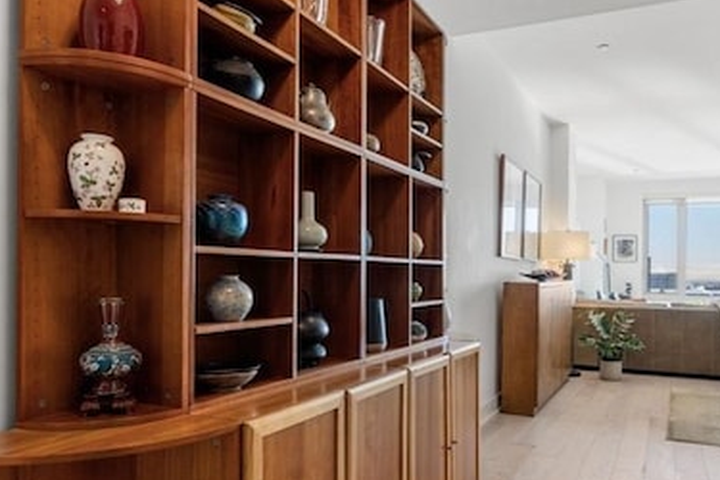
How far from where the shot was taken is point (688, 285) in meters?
8.64

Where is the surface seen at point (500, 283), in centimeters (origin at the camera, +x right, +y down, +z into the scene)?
(114, 35, 435)

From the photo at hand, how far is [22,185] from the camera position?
135 centimetres

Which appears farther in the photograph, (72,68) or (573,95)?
(573,95)

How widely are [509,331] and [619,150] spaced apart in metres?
4.11

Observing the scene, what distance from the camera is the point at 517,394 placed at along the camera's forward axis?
4091mm

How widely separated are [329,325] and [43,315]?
96 centimetres

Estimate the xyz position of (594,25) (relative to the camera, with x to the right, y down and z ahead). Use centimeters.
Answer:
(157, -142, 360)

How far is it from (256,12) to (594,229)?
825 cm

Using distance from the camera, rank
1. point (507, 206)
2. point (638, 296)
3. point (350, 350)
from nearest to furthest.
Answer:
point (350, 350) → point (507, 206) → point (638, 296)

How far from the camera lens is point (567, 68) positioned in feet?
14.5

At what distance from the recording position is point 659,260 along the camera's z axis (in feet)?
29.2

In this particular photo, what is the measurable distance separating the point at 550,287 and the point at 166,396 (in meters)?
3.66

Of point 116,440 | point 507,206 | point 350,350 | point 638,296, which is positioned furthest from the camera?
point 638,296

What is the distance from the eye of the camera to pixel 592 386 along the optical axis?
16.2 ft

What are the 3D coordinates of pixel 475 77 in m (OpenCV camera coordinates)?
(0.82, -1.13, 3.89)

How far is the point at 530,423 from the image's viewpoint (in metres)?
3.85

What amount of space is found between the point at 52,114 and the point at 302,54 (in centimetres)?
97

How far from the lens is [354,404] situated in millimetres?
1629

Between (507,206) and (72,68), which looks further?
(507,206)

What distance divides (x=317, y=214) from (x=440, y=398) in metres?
0.86

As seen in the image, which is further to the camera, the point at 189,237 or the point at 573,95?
the point at 573,95

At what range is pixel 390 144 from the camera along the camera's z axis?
2.44 metres
